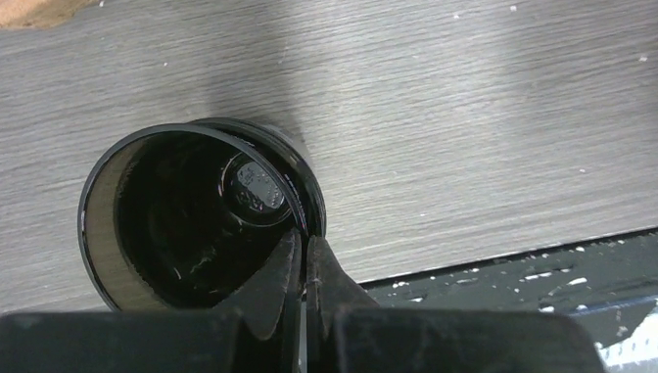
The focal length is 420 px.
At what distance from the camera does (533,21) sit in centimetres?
26.1

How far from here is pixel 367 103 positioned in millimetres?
269

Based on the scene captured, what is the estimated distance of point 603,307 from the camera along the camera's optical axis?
0.349m

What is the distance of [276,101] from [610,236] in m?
0.270

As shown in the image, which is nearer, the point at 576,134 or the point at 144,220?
the point at 144,220

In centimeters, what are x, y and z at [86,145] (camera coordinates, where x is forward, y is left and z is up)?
(25.9, 15.3, 2.6)

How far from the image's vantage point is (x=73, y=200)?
10.66 inches

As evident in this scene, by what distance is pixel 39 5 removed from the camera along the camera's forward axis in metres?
0.157

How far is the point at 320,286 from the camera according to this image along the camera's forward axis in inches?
3.73

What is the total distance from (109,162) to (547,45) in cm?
25.7

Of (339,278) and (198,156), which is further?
(198,156)

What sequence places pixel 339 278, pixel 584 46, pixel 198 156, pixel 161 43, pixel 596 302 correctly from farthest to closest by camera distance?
pixel 596 302, pixel 584 46, pixel 161 43, pixel 198 156, pixel 339 278

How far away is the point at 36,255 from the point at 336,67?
24.2 cm

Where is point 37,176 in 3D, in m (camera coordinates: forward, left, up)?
(0.263, 0.189, 0.006)

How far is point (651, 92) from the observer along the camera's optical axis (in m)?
0.286

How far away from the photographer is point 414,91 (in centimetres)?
26.9

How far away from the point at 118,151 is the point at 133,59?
0.124 meters

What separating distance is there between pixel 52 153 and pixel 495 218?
0.994 feet

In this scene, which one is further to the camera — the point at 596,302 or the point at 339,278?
the point at 596,302

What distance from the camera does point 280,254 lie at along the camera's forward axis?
0.121 meters

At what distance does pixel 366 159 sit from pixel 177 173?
0.426 ft

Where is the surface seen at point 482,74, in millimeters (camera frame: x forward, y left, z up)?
(270, -95, 70)

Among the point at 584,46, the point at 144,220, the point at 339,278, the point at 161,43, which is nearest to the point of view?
the point at 339,278
